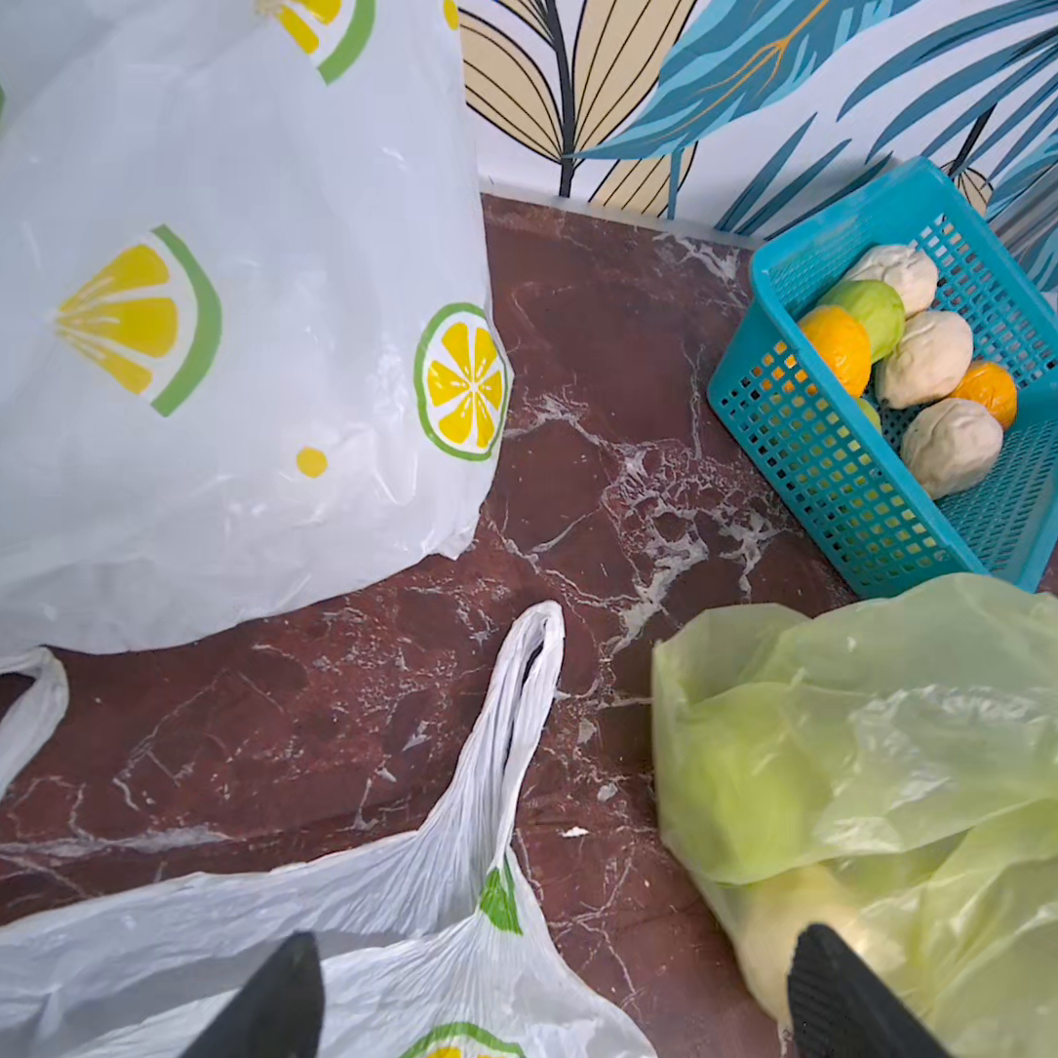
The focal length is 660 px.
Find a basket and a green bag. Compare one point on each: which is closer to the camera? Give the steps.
Basket: at (895, 538), depth ~ 43.0 cm
Green bag: at (934, 782), depth ~ 26.1 cm
Compare the depths: 26.1 < 43.0
Closer: green bag
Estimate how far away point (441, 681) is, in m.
0.333
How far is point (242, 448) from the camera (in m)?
0.236
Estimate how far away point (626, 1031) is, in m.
0.260
